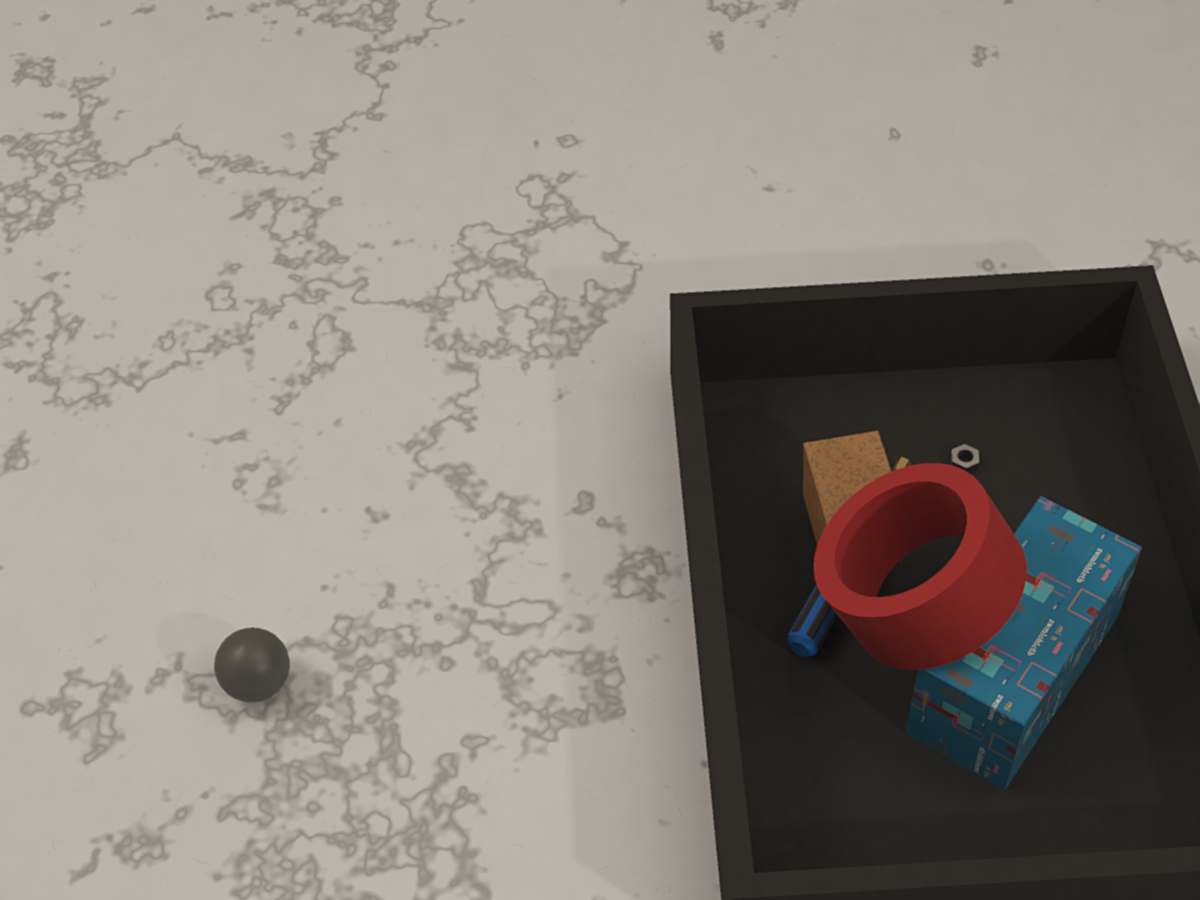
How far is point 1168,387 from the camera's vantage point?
1062 millimetres

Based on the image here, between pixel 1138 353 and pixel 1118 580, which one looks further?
pixel 1138 353

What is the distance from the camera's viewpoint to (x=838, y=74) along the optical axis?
1352 mm

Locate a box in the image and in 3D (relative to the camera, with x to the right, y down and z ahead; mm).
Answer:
[1031, 650], at (227, 105, 948)

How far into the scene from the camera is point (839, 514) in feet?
3.220

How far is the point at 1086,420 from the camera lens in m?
1.134

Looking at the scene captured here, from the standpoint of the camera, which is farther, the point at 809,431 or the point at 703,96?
the point at 703,96

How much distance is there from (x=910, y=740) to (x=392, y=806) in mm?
288

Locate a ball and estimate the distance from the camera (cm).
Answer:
(251, 664), 100.0 cm

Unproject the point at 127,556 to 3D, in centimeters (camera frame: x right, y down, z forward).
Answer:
(-28.7, 6.5, 109.7)

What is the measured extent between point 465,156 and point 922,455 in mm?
414

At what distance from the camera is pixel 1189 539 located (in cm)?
104.0

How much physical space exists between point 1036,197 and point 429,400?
451 millimetres

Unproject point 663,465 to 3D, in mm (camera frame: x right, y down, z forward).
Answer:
(40, 10, 1127)

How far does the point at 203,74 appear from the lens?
4.514 ft

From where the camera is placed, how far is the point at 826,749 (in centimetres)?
99.6

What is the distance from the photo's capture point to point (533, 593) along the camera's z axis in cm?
107.0

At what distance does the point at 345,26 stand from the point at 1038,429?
63.3 cm

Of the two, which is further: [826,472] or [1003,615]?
[826,472]
